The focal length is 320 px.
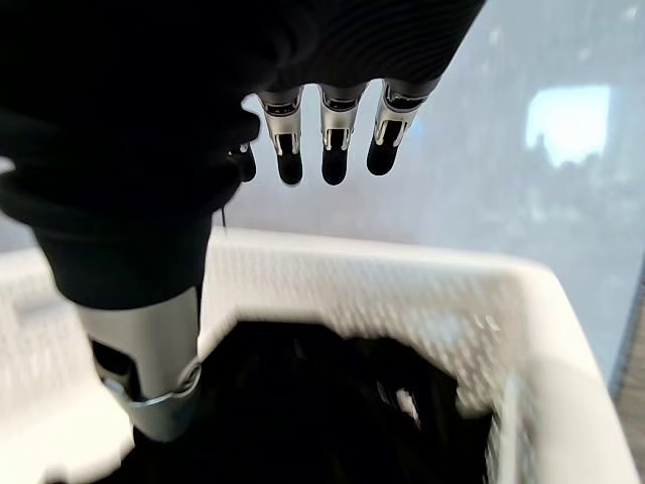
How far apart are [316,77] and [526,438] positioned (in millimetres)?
217

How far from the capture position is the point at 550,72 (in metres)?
0.414

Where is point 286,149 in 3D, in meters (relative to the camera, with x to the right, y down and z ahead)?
(-0.012, -0.061, 0.180)

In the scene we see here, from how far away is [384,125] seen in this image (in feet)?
0.469

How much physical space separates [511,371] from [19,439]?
1.246 feet

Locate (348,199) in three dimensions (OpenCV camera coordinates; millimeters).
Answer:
(68, -98, 532)

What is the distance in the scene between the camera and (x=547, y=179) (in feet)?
1.429

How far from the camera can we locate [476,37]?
0.433 m

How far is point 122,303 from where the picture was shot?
2.73 inches

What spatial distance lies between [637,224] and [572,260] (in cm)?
8.4

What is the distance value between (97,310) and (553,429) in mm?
231

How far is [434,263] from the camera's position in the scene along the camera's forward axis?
28.8cm

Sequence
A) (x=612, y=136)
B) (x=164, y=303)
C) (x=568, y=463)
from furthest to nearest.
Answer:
(x=612, y=136)
(x=568, y=463)
(x=164, y=303)

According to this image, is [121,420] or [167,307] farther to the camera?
[121,420]

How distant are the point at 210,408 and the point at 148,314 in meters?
0.126

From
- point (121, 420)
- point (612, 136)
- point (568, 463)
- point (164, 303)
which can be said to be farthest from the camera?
point (612, 136)

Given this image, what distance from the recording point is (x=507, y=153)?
17.57 inches

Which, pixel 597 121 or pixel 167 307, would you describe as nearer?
pixel 167 307

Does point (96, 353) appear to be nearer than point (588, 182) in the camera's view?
Yes

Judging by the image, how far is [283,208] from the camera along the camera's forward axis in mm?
573

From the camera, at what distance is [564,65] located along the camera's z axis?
407mm

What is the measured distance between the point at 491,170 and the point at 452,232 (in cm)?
10.0

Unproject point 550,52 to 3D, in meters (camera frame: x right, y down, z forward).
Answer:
(0.315, -0.265, 0.409)
